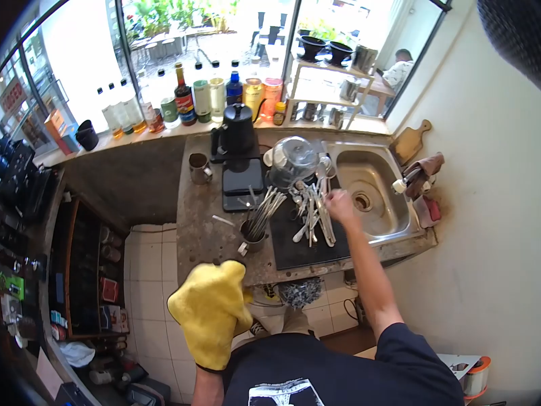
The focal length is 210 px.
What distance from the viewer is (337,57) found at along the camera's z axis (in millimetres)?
591

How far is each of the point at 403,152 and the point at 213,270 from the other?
0.93m

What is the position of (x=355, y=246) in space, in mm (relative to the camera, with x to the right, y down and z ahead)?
(193, 98, 436)

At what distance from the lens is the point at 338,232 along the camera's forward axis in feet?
2.15

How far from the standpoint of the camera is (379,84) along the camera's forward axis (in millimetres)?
1513

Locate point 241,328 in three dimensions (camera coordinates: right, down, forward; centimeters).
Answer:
(-6.7, 26.9, 38.5)

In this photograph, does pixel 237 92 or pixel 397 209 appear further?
pixel 397 209

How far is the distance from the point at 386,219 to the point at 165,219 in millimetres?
1420

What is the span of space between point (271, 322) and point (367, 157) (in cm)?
115.3

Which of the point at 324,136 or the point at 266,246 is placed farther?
the point at 324,136

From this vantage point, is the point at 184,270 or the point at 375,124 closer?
the point at 184,270

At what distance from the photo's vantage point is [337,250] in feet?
2.10

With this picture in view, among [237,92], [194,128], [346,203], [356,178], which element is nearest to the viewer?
[346,203]

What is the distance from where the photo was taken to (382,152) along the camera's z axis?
2.931 feet

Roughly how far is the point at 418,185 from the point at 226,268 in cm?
73.6

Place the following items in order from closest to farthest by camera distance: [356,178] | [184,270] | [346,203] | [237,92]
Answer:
[346,203], [184,270], [237,92], [356,178]

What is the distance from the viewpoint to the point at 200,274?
40.5 cm

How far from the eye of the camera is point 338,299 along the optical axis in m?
1.29

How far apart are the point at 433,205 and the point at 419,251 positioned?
0.21 m

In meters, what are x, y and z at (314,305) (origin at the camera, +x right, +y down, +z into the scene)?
(0.298, 0.724, 1.309)

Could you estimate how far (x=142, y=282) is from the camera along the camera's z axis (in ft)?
4.05

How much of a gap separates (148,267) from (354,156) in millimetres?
1495

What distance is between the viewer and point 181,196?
0.67m
